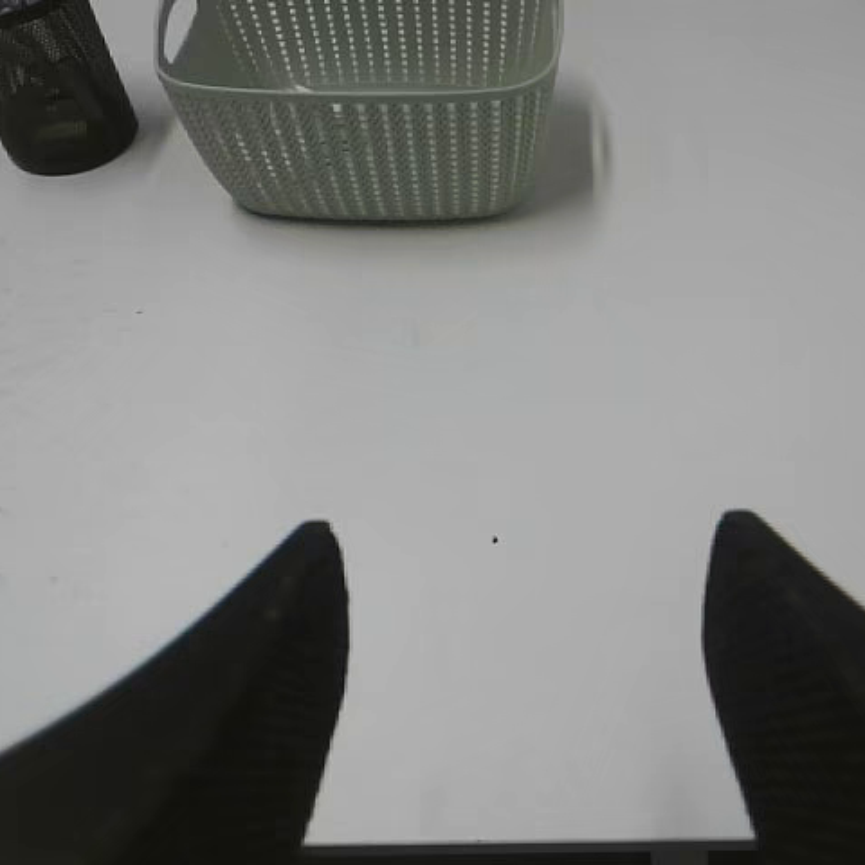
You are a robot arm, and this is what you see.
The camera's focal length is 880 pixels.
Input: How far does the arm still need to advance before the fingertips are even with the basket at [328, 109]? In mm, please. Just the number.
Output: 349
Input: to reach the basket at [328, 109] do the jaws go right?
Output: no
